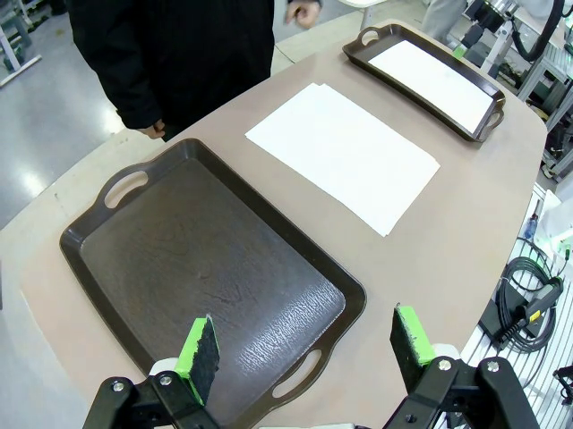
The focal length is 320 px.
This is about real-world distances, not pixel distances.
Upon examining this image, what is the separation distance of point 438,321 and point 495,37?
12.088 feet

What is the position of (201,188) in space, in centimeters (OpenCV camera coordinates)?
(-13.2, -4.9, 50.2)

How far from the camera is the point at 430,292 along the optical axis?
1.494 ft

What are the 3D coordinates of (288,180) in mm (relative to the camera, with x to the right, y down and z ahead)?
(6, -62, 526)

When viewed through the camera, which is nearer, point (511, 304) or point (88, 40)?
point (88, 40)

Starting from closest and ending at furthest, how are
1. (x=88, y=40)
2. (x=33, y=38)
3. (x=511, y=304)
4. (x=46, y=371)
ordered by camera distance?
(x=88, y=40) → (x=511, y=304) → (x=46, y=371) → (x=33, y=38)

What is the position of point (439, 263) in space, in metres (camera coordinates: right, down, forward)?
(0.248, 0.071, 0.478)

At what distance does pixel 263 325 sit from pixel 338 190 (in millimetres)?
248

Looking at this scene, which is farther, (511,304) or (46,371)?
(46,371)

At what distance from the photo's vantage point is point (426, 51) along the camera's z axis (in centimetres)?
76.1

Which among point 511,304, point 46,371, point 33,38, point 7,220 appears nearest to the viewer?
point 511,304

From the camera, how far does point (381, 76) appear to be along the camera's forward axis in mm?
655

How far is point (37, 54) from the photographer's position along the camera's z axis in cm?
208.0

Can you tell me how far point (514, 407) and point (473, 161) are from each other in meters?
0.643

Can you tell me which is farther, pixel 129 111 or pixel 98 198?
pixel 129 111

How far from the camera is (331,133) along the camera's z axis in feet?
1.914

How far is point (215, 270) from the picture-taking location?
1.452ft

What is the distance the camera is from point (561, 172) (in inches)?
68.13

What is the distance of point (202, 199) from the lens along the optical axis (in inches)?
19.38

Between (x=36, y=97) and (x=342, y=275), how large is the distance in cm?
260.7

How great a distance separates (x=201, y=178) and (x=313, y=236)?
0.202 m

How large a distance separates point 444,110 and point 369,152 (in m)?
0.253

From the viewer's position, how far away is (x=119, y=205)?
0.475 m
